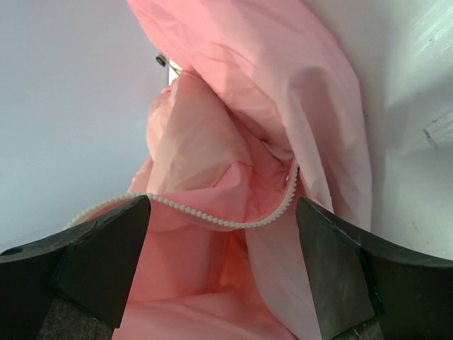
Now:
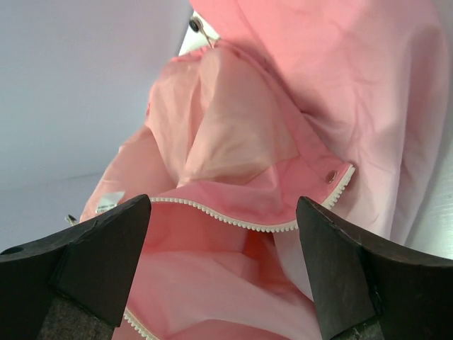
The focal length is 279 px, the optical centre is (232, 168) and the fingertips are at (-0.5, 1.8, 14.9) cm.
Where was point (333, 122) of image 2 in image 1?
[281, 150]
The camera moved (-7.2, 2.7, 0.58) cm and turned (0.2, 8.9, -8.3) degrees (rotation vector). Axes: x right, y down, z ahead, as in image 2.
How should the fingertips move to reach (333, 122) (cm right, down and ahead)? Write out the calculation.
In image 1: (281, 150)
Lens distortion: small
With the camera's turn undone = (281, 150) rotated by (-0.2, -8.9, 8.3) degrees = (239, 155)
Disparity in x = 239 - 333 = -94 px
Pixels from centre = 239 - 232 = 7 px
Depth = (focal length * move right - pixels from centre * move ahead) / disparity = (279 * (-7.2) - 7 * 0.58) / (-94) = (-2008.8 - 4.06) / (-94) = -2012.86 / (-94) = 21.4 cm
Right of the camera = (x - centre x) * depth / focal length = (333 - 232) * 21.4 / 279 = 7.7 cm
Down from the camera = (y - centre y) * depth / focal length = (122 - 168) * 21.4 / 279 = -3.5 cm
From the fingertips = (right, down, depth) - fingertips = (7.7, -3.5, 21.4) - (-0.5, 1.8, 14.9) = (8.2, -5.3, 6.5) cm
Would closing now pinch that exact spot? no
